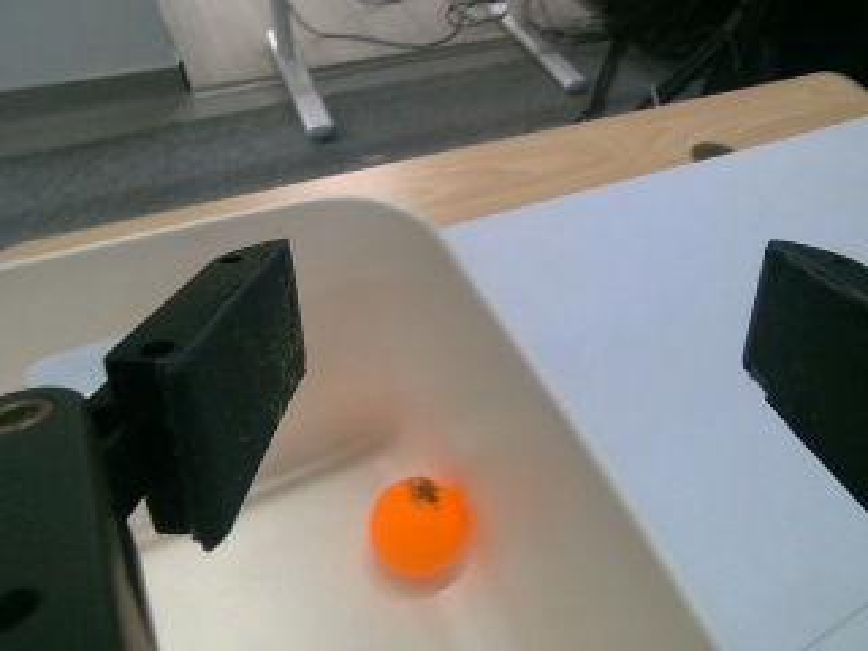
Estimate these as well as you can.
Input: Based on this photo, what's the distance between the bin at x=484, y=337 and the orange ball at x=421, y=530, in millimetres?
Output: about 105 millimetres
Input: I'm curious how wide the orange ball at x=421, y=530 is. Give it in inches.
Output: about 1.6 inches
